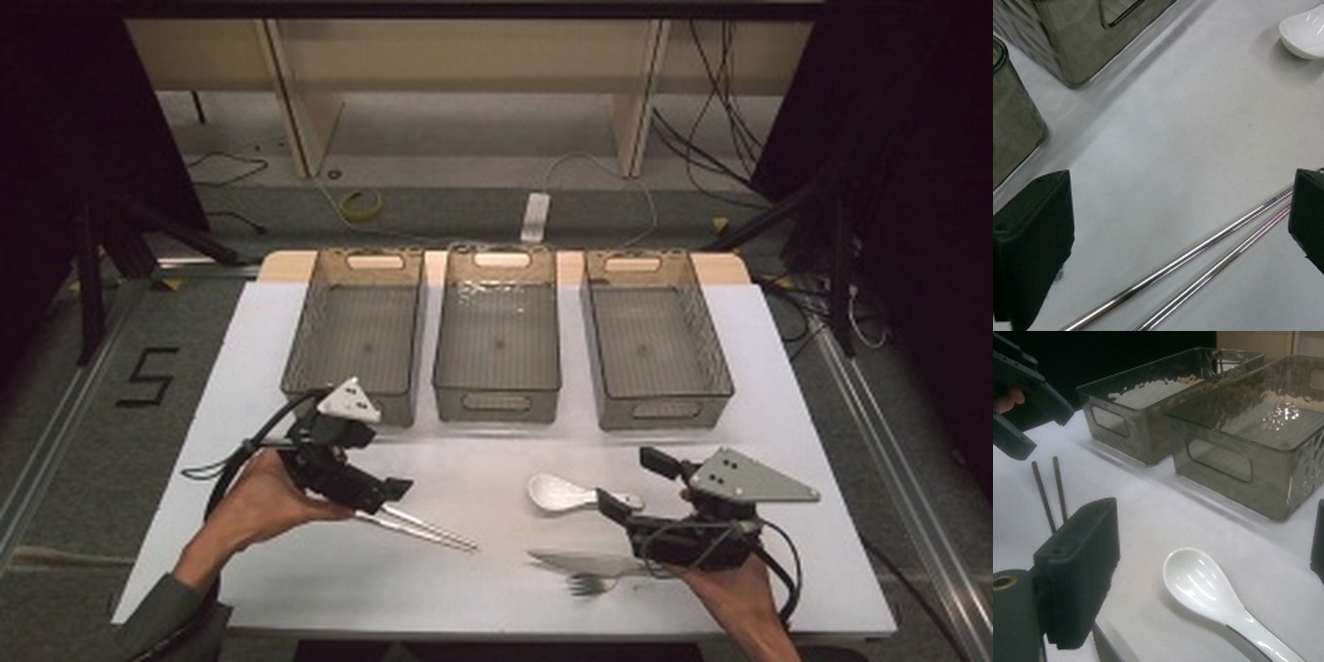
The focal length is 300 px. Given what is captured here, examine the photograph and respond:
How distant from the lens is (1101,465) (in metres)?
0.409

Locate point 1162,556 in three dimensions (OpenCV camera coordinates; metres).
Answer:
(0.004, 0.053, 0.264)

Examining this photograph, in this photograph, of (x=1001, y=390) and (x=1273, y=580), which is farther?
(x=1001, y=390)

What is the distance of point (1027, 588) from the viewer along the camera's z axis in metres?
0.065

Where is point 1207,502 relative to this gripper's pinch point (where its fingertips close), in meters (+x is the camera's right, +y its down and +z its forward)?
(0.032, 0.000, 0.201)

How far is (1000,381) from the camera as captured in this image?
0.297 meters

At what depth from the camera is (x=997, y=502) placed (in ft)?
1.242

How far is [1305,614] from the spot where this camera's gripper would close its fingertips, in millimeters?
141

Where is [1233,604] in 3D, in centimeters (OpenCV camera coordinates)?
(5.2, 7.4, 20.2)

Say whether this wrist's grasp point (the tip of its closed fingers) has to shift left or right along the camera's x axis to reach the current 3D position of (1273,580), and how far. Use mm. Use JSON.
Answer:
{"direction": "right", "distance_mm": 69}

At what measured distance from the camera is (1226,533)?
0.894 feet

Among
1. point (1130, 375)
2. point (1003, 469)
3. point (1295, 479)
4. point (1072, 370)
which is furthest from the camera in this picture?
point (1072, 370)

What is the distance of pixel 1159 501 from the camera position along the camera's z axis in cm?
32.7

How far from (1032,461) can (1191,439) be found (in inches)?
10.05

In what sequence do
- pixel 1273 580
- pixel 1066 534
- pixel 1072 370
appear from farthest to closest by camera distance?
1. pixel 1072 370
2. pixel 1273 580
3. pixel 1066 534

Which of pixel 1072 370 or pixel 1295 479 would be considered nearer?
pixel 1295 479

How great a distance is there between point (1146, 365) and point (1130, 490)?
0.255m

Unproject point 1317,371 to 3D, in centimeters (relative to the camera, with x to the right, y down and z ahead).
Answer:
(23.2, -18.2, 41.3)

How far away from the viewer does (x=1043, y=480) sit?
0.403 metres

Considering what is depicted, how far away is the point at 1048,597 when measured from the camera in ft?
0.233

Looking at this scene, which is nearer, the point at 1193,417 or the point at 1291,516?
the point at 1291,516

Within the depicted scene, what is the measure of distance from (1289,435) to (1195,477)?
15.7 centimetres

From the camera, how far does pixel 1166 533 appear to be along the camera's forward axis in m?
0.287

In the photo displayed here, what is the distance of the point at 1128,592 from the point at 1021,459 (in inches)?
5.69

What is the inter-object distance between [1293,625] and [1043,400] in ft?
1.006

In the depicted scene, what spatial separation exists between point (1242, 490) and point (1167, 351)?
47.14 inches

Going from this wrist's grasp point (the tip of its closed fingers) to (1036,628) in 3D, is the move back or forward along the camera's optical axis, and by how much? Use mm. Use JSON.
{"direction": "back", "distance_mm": 56}
